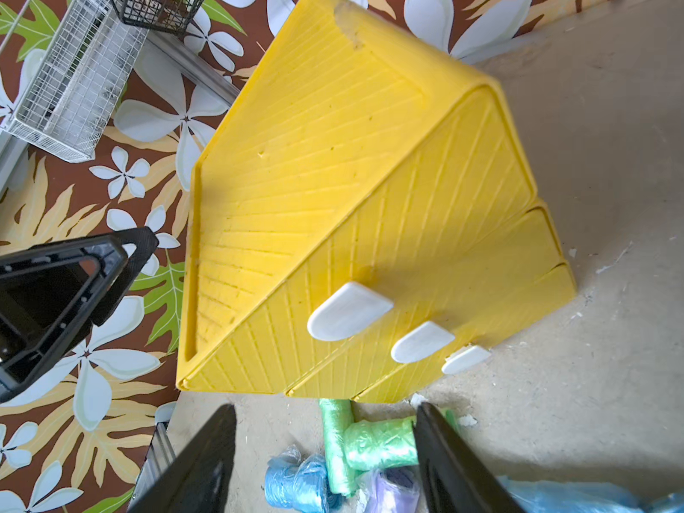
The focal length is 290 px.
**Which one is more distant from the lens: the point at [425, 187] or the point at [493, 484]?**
Of the point at [425, 187] and the point at [493, 484], the camera is farther from the point at [425, 187].

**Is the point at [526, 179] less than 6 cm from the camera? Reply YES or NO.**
NO

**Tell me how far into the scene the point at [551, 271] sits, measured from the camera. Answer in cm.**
Relative to the camera, the point at [551, 271] sits at a depth of 19.0 cm.

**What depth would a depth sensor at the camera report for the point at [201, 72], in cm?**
Measured from the camera, the point at [201, 72] is 61.7 cm away.

